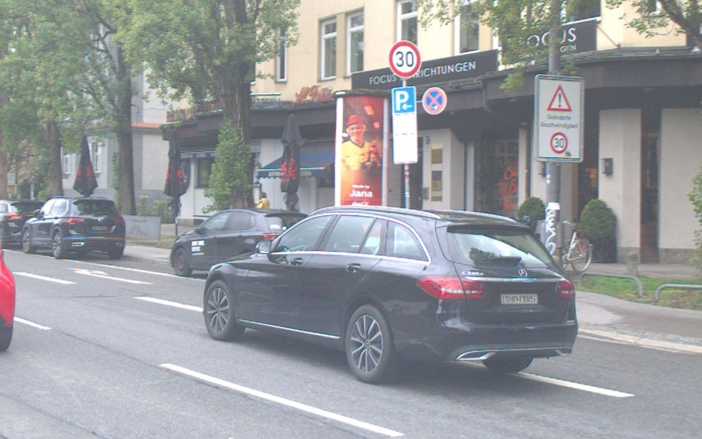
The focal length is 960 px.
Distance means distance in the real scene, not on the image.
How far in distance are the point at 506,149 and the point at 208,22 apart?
1074 centimetres

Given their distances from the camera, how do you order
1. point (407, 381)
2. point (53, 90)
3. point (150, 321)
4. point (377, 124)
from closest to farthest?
point (407, 381)
point (150, 321)
point (377, 124)
point (53, 90)

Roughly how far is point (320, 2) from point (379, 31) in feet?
13.6

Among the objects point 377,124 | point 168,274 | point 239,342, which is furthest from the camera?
point 377,124

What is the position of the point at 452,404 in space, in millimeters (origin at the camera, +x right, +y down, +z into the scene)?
(771, 1336, 7365)

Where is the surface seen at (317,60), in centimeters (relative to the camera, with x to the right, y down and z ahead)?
(-128, -582, 3653)

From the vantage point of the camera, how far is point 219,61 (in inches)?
1091

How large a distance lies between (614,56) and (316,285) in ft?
51.6

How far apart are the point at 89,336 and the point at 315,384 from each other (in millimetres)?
3585

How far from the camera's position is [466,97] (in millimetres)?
27949

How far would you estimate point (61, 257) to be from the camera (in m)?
25.5

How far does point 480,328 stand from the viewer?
731cm

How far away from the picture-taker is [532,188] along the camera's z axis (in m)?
27.2

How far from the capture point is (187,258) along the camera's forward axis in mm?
20289

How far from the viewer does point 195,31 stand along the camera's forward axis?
88.4 feet

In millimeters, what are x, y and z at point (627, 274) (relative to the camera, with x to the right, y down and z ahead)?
(5537, 1044, 19514)

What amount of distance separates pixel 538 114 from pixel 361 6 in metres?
16.9

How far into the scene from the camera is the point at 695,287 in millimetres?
17776

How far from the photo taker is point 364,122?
2415cm

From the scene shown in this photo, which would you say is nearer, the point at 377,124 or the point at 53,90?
the point at 377,124

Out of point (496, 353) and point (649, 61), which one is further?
point (649, 61)

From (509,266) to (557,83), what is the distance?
11925 mm

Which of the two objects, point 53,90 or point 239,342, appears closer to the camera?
point 239,342
